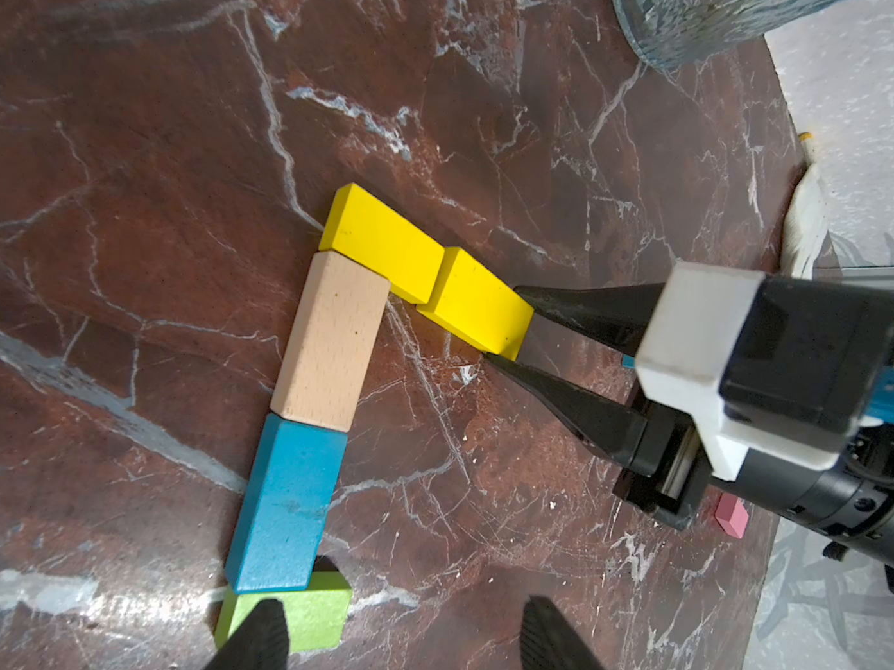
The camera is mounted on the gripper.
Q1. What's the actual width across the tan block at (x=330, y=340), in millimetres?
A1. 32 mm

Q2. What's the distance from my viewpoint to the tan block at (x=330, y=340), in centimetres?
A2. 16.0 cm

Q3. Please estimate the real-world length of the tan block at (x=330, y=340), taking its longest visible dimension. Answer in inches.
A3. 2.3 in

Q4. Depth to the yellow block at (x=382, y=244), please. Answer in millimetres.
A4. 170 mm

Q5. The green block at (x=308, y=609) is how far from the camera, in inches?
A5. 6.8 in

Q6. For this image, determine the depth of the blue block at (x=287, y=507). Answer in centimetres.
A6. 15.9 cm

